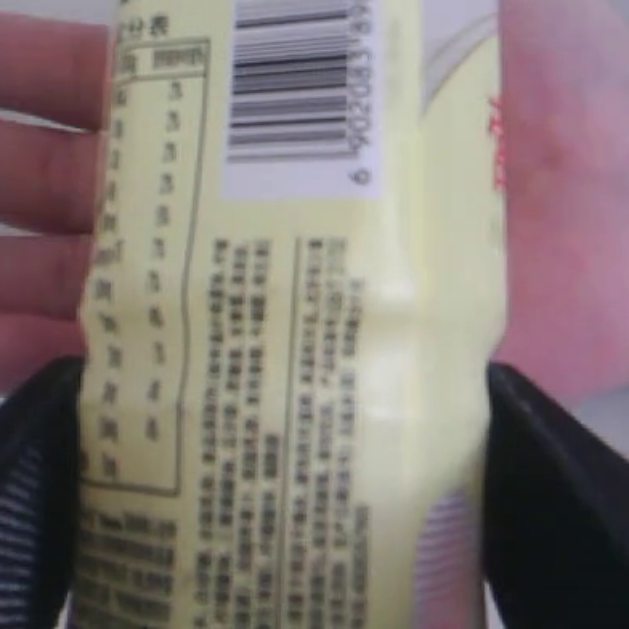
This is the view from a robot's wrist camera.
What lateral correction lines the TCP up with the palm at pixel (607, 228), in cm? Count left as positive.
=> -5.6
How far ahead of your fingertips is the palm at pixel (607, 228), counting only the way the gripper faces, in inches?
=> 1.2
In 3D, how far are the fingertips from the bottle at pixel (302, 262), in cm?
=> 4.3
